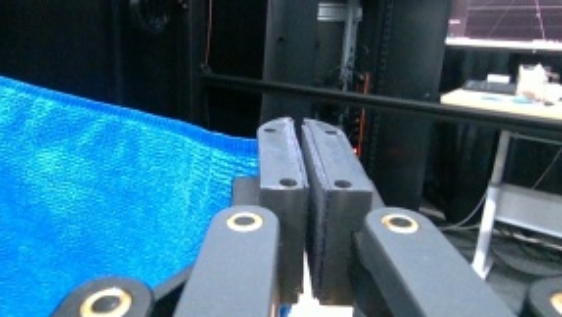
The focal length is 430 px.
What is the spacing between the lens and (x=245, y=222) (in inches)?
2.95

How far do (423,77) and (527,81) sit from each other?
436 millimetres

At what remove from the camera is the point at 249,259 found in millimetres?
64

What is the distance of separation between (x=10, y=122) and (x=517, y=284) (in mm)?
1851

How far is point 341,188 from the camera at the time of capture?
0.258ft

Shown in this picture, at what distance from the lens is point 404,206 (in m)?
1.77

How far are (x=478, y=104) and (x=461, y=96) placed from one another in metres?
0.10

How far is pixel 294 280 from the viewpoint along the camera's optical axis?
0.279ft

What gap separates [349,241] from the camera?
0.08 meters

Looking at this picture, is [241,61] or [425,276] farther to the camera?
[241,61]

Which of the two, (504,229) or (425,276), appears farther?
(504,229)

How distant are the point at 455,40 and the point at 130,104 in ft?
3.86

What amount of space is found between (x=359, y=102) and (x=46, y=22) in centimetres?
93.6

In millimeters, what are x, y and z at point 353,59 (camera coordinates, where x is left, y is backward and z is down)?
(-365, -2153, -502)

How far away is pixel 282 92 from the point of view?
54.08 inches

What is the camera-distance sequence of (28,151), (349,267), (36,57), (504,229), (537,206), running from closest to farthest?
(349,267) → (28,151) → (36,57) → (537,206) → (504,229)

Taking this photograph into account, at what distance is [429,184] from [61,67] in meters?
1.67

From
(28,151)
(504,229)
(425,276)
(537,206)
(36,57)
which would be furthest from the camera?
(504,229)

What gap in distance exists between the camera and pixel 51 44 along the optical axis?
3.985 ft

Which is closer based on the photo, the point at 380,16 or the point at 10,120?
the point at 10,120

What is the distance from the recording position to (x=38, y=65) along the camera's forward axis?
120.0 cm

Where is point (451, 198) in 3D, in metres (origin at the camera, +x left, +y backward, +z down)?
(-0.801, -2.049, 0.187)

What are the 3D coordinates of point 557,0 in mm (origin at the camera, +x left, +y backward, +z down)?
(-871, -1355, -499)
